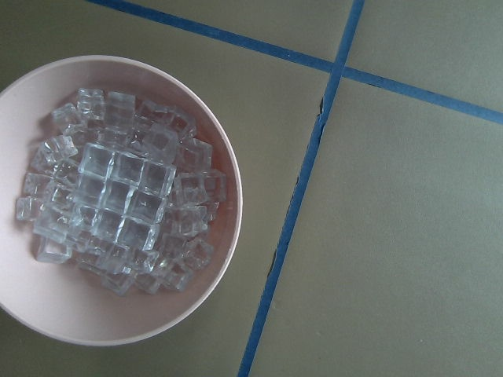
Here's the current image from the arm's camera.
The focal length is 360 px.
<question>To get rid of the ice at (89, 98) with a single half-width crop, which side should I cut away, left or right?</question>
<answer>left</answer>
<question>On which side should I place a label so it sits over the pink bowl at (58, 300), left or right?</question>
<answer>left</answer>
